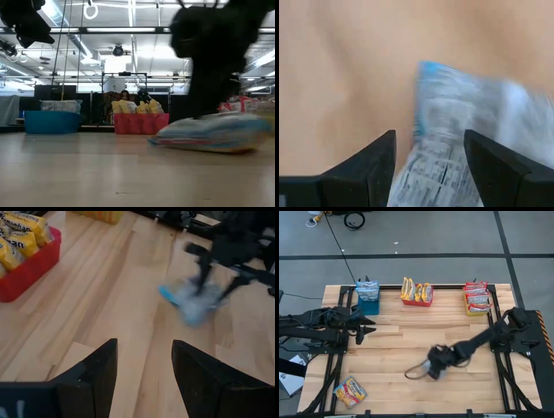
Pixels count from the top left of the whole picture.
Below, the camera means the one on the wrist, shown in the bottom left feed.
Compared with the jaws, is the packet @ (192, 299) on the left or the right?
right
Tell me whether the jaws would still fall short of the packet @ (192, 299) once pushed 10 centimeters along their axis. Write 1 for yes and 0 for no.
1
